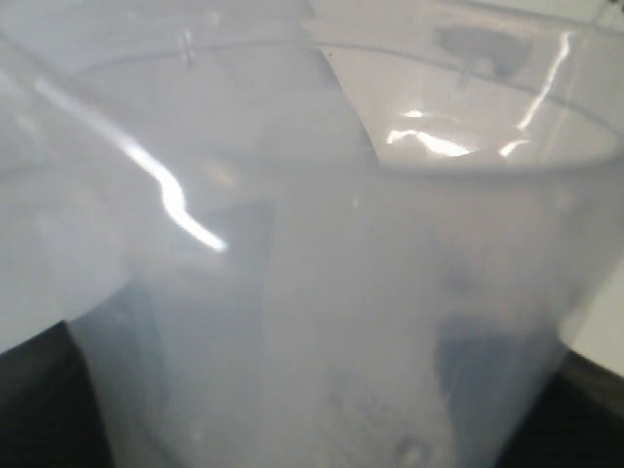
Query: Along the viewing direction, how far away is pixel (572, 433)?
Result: 7.8 cm.
